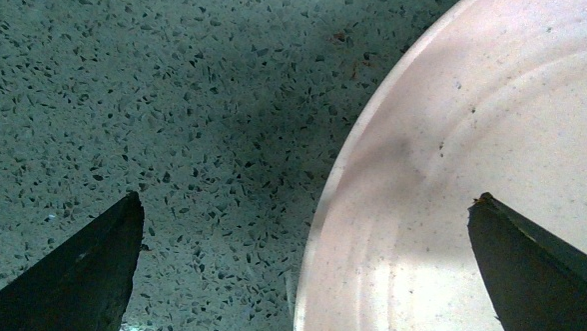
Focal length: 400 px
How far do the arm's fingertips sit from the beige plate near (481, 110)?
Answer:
~6.5 centimeters
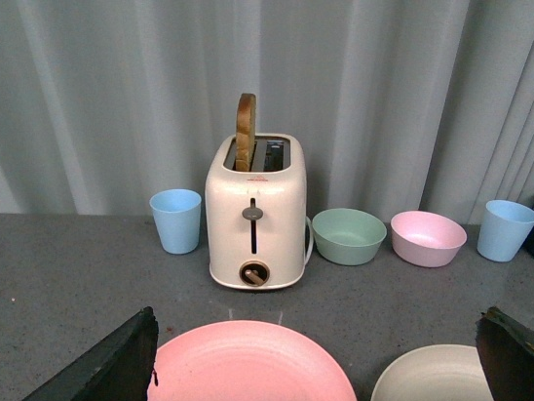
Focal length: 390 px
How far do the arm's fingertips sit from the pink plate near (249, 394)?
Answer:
~33.8 centimeters
